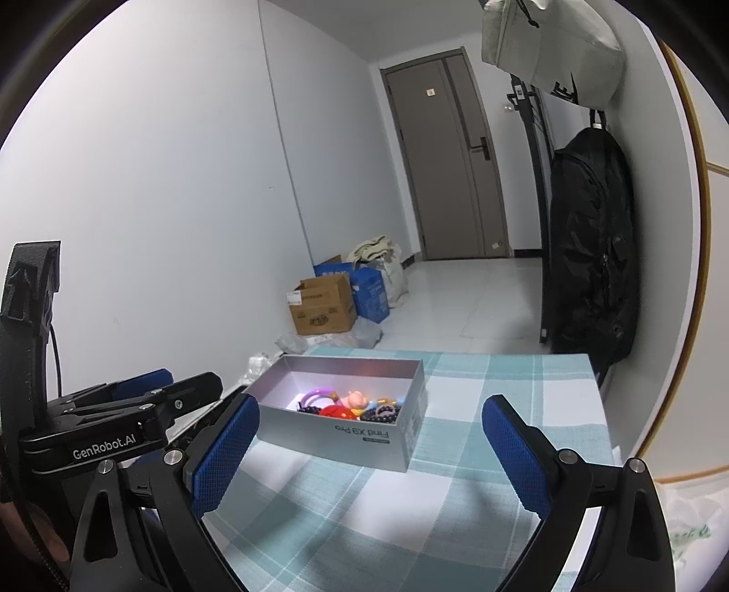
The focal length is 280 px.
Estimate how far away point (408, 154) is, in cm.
225.8
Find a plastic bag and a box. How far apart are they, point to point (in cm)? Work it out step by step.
Plastic bag: pixel (365, 334), depth ≈ 127.4 cm
Box: pixel (360, 442), depth ≈ 22.0 cm
Difference in the image plane ≈ 3.2 cm
Depth difference = 127.4 - 22.0 = 105.4 cm
Straight-line distance = √(difference in the image plane² + depth difference²) = √(3.2² + 105.4²) = 105.4 cm
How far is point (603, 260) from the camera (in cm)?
31.3
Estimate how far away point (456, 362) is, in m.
0.365
